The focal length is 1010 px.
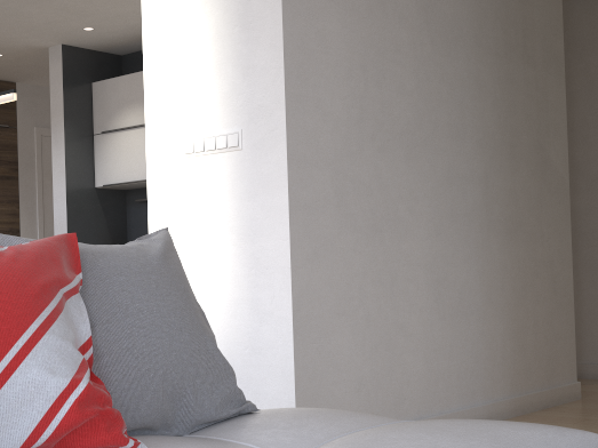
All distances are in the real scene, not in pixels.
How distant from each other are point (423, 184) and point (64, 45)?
12.5 feet

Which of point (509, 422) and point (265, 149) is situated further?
point (265, 149)

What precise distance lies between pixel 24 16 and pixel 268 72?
330 cm

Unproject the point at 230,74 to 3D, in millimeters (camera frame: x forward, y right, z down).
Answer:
(3976, -269, -582)

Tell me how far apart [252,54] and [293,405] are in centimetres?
134

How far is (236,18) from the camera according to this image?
13.0 ft

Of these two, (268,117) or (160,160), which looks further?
(160,160)

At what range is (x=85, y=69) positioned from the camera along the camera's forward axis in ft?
24.8

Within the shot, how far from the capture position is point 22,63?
7955 mm

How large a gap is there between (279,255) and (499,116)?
6.11ft

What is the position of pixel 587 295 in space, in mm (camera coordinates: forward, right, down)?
(6836, 1880, 472)

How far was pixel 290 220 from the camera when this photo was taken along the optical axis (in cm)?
379

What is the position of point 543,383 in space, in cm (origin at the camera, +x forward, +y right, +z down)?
(543, 128, 84)

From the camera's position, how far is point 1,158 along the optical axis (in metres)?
8.50

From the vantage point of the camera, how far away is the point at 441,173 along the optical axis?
470 cm

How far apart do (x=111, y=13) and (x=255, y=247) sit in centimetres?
329

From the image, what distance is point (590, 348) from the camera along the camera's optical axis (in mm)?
6814

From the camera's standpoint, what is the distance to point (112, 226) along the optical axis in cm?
767

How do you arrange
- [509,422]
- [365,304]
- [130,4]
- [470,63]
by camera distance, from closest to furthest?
[509,422] → [365,304] → [470,63] → [130,4]

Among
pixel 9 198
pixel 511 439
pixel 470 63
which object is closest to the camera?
pixel 511 439

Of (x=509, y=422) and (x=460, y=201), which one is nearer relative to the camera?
(x=509, y=422)

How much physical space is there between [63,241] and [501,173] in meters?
3.56

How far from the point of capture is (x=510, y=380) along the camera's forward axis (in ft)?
16.8
